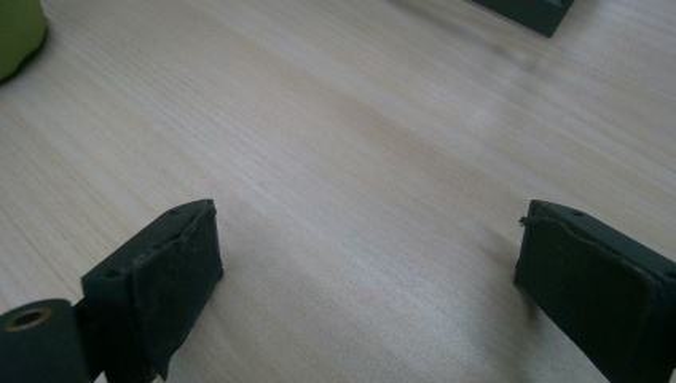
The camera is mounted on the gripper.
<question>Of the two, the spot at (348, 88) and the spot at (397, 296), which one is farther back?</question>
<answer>the spot at (348, 88)</answer>
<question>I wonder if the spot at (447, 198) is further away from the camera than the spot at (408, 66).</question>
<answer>nope</answer>
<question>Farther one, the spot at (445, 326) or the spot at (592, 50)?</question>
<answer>the spot at (592, 50)</answer>
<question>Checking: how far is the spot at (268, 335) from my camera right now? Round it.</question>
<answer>9 cm</answer>
